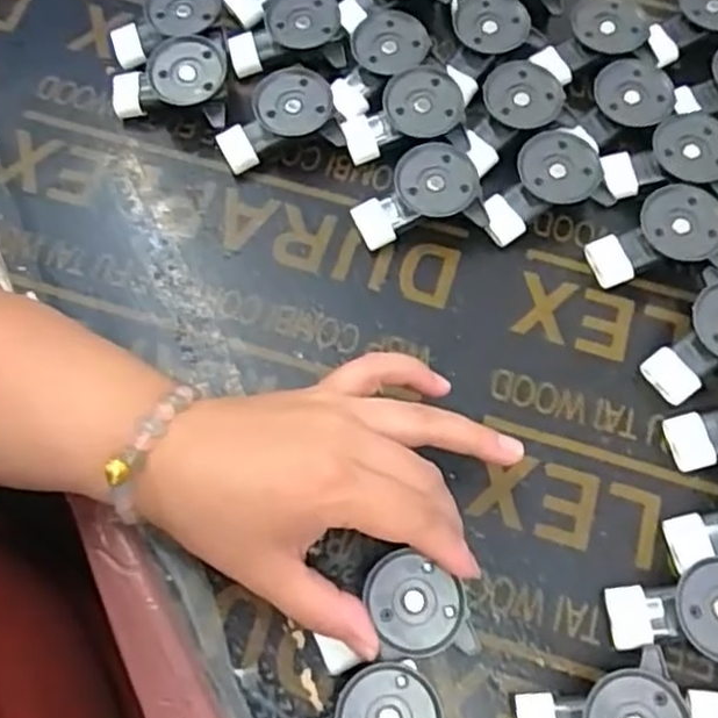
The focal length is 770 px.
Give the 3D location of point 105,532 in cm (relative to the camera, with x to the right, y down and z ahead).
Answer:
(-11.7, 8.0, 35.6)

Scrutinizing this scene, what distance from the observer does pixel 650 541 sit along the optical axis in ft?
1.21

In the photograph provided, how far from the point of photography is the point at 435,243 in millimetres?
419

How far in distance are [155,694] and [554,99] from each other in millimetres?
357

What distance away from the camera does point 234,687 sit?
0.34m

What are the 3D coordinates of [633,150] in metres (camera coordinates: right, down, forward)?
(0.153, -0.116, 0.426)

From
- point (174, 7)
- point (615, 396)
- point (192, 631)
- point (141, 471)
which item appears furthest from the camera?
point (174, 7)

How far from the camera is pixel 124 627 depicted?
0.35 meters

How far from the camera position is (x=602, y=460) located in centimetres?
38.2

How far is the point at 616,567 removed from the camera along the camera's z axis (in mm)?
364

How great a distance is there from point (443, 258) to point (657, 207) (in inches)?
4.47

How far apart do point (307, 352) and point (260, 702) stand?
16.4 cm

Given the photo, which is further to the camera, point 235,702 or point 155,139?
point 155,139

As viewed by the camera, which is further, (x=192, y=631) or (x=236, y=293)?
(x=236, y=293)

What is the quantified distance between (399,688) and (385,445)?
0.10 meters

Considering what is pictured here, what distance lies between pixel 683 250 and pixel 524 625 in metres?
0.20

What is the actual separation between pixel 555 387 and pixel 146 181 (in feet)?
0.81

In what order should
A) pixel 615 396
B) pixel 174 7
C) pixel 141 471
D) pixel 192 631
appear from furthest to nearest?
1. pixel 174 7
2. pixel 615 396
3. pixel 192 631
4. pixel 141 471

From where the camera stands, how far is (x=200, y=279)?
40.7cm

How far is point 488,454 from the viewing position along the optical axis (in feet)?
1.11

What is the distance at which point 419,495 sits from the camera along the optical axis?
0.32 m

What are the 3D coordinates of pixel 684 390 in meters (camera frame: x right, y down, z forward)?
(0.162, 0.016, 0.385)

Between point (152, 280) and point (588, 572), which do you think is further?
point (152, 280)
